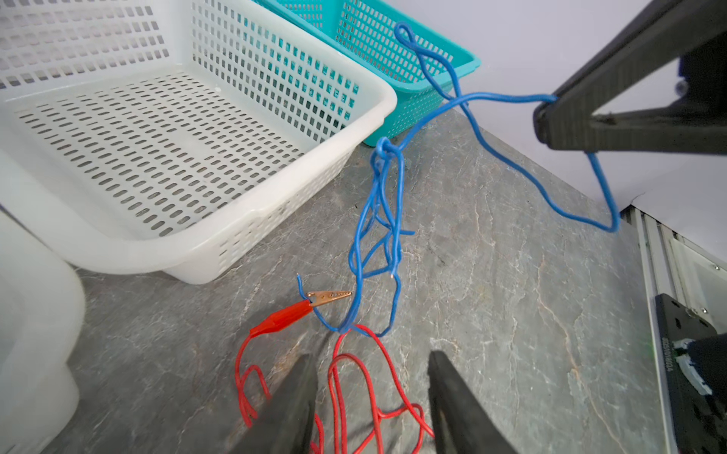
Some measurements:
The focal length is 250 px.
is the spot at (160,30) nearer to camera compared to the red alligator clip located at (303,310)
no
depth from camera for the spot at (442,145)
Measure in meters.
about 0.433 m
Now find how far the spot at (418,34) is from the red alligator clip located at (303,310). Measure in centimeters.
about 47.9 cm
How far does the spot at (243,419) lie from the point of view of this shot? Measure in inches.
about 6.4 in
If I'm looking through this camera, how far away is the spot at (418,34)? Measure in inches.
about 18.0 in
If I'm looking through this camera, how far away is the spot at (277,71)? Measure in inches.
about 12.1 in
